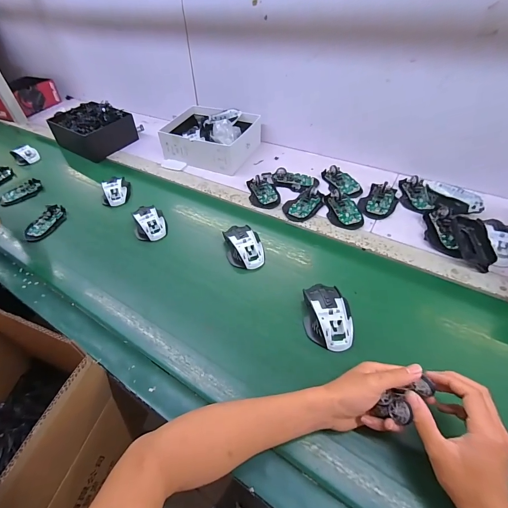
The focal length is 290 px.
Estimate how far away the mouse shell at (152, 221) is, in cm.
67.3
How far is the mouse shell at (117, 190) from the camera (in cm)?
76.5
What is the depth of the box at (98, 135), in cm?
96.2
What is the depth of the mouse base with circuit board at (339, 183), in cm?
71.7
